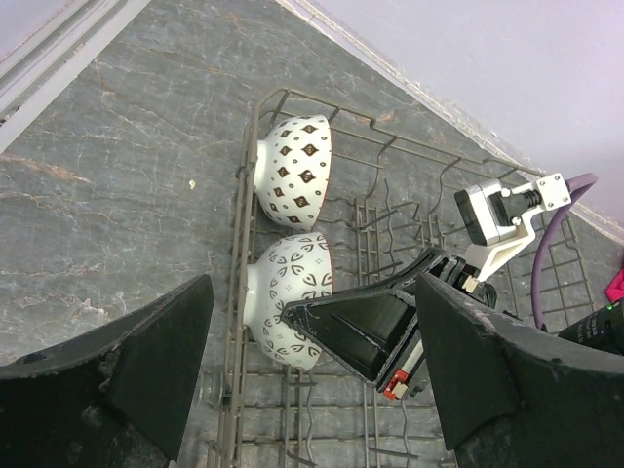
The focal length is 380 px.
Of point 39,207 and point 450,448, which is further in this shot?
point 39,207

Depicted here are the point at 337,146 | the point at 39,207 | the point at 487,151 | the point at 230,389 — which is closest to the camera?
the point at 230,389

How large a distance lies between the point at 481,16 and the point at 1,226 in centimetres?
57.9

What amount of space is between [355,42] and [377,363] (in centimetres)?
49.1

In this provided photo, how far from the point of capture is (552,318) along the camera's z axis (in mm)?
576

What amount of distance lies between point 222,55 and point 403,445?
0.50 m

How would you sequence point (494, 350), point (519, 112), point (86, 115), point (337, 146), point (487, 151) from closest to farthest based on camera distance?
point (494, 350) → point (86, 115) → point (337, 146) → point (519, 112) → point (487, 151)

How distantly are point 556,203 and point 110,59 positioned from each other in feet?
1.44

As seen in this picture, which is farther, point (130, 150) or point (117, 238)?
point (130, 150)

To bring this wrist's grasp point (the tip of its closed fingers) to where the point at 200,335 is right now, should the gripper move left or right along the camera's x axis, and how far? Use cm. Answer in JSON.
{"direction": "left", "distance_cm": 3.9}

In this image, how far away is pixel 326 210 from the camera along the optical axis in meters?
0.46

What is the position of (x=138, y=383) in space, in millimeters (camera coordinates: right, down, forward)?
(-41, 35, 87)

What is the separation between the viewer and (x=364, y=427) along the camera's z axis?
1.266 ft

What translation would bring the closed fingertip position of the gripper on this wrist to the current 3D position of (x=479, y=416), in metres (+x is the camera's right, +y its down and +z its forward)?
(0.041, 0.025, -0.059)

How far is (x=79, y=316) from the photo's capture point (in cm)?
31.2

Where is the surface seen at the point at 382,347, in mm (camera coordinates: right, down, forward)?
(43, 76, 254)

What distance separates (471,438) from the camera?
0.10 m

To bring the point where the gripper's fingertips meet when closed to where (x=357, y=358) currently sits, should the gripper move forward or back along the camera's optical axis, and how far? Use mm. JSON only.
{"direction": "forward", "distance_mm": 108}

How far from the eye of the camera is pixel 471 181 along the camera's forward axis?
23.63 inches

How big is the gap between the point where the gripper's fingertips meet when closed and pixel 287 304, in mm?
130

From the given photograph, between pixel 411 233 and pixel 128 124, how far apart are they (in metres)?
0.36

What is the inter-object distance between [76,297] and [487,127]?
614mm

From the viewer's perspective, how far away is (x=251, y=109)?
0.46 metres

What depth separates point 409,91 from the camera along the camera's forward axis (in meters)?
0.60

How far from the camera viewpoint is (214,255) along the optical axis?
0.38m

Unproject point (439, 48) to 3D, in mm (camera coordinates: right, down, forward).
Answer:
(174, -266, 543)

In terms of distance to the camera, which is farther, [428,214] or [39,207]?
[428,214]
